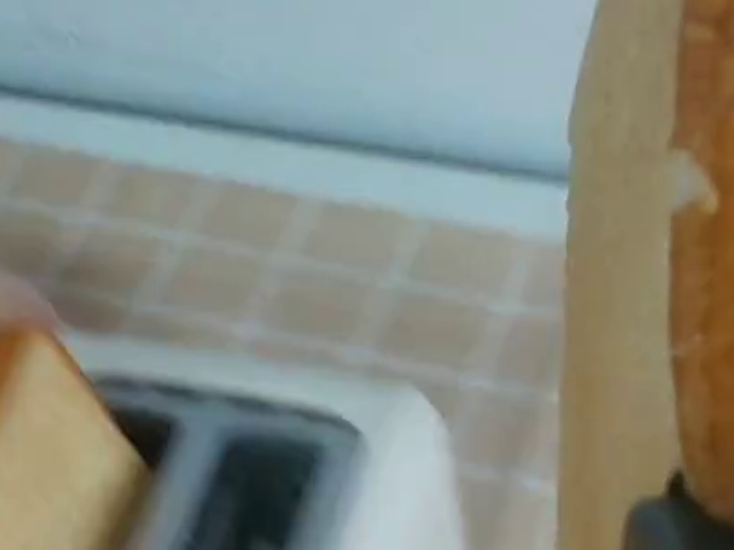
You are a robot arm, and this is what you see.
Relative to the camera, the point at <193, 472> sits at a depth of 42.5cm.
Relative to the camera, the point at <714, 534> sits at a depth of 10.5cm.
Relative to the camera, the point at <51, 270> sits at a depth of 69.7cm.
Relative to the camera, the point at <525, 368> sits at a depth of 64.7cm.
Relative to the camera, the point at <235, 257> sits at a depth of 69.1cm.
